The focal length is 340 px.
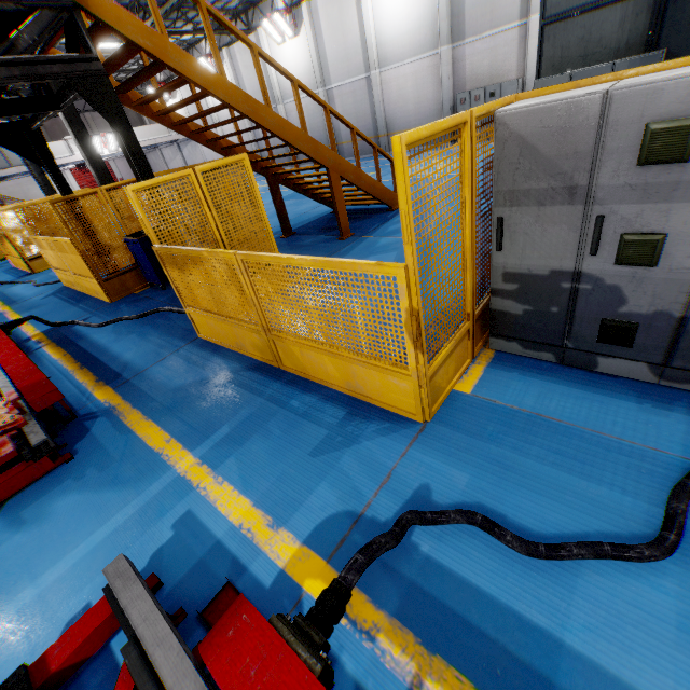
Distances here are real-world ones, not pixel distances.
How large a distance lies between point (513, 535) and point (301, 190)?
9597 mm

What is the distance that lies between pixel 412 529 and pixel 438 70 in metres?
21.4

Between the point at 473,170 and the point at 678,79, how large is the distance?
3.83 ft

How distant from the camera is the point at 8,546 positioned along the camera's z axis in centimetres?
294

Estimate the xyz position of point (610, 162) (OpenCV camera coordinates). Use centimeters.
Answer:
(179, -123, 233)

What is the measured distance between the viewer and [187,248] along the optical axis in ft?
13.5

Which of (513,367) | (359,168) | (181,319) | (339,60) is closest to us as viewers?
(513,367)

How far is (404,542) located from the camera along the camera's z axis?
7.53 ft

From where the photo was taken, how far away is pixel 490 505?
93.8 inches

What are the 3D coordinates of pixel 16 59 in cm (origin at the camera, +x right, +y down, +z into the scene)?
(-340, -296, 358)

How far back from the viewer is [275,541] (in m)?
2.48

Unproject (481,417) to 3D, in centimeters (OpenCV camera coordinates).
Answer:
(119, 64, 302)

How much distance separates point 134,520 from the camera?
2.89 m

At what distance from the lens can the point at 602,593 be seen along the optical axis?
6.14 feet

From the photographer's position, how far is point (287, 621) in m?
1.57

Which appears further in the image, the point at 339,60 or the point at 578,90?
the point at 339,60

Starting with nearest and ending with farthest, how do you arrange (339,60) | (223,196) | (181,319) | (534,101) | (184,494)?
1. (534,101)
2. (184,494)
3. (223,196)
4. (181,319)
5. (339,60)

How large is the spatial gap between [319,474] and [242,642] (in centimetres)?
141

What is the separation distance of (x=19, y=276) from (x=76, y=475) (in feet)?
46.2

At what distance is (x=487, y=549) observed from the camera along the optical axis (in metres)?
2.16

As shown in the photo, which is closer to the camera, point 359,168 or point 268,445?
point 268,445

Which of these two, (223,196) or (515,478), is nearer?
(515,478)

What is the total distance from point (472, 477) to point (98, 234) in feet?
28.6
